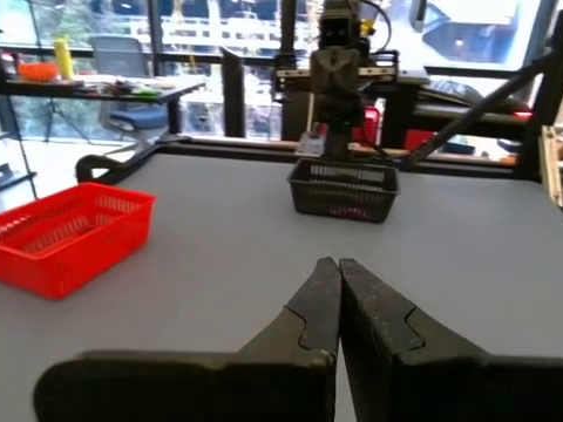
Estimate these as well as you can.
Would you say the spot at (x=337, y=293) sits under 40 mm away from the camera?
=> no
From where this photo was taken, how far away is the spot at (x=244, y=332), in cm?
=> The camera is 32.5 cm from the spot at (x=244, y=332).
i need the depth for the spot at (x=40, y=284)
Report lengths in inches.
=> About 13.7 in from the camera.
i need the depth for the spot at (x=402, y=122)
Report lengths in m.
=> Somewhere near 1.057 m.
